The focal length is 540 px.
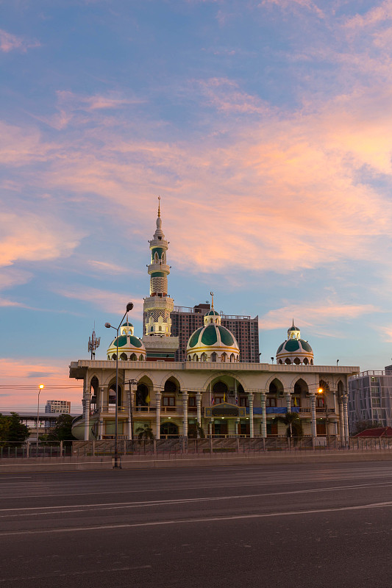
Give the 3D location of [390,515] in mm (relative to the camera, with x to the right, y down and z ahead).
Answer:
(3581, 4090, 9883)

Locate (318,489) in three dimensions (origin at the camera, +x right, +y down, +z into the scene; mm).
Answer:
(3415, 5450, 14898)

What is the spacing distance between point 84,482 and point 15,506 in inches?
336

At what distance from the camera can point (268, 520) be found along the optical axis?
9.39 meters

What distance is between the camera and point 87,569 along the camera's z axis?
241 inches

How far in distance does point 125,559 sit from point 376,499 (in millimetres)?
8011

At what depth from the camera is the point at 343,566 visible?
20.4 feet

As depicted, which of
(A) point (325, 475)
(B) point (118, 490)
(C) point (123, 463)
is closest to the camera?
(B) point (118, 490)

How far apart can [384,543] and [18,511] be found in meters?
7.11

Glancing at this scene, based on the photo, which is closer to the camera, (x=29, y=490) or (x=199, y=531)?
(x=199, y=531)

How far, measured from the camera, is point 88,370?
73.1 metres

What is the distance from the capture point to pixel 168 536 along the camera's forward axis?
800cm

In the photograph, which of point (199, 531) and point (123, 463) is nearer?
point (199, 531)

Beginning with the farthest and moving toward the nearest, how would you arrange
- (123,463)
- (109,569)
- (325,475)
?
(123,463) → (325,475) → (109,569)

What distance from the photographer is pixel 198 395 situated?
76062 millimetres

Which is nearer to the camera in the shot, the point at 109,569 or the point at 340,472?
the point at 109,569

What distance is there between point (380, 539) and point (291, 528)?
147 cm

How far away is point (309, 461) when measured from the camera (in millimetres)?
39219

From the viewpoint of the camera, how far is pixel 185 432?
7300cm

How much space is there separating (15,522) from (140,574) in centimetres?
438

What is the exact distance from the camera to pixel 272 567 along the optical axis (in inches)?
245

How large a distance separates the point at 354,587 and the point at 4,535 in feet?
17.3

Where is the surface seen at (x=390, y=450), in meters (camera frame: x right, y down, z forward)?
(16.33, 13.21, 45.06)
